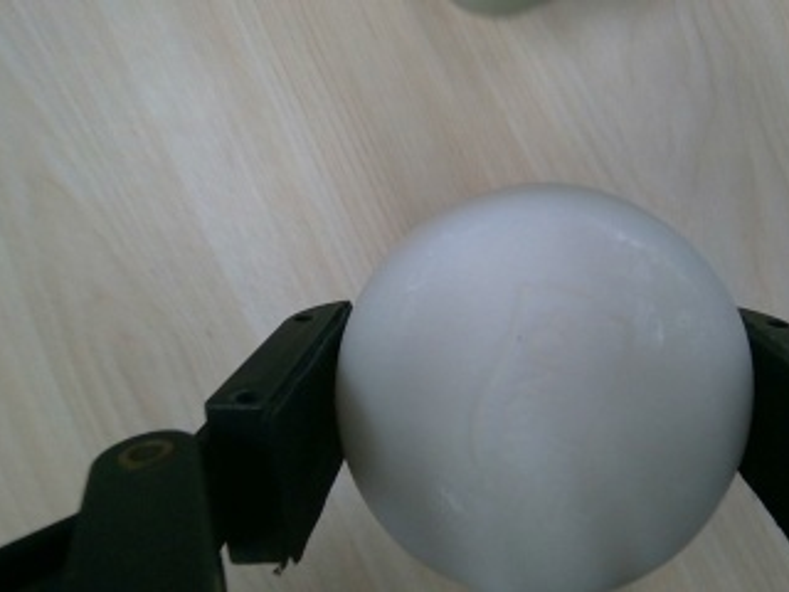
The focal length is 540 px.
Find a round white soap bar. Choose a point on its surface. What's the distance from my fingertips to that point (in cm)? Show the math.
Where the fingertips would meet: pixel (519, 336), depth ≈ 11.2 cm
Round white soap bar: pixel (546, 371), depth ≈ 7.1 cm
Ahead = object depth − fingertip depth = 7.1 − 11.2 = -4.1 cm
Right of the fingertips ≈ 0.0 cm
Down from the fingertips ≈ 0.2 cm
Straight-line distance = √(ahead² + right² + down²) = √((-4.1)² + 0.0² + 0.2²) = 4.1 cm
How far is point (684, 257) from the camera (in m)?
0.077
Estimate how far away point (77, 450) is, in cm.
15.4
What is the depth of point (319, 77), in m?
0.150
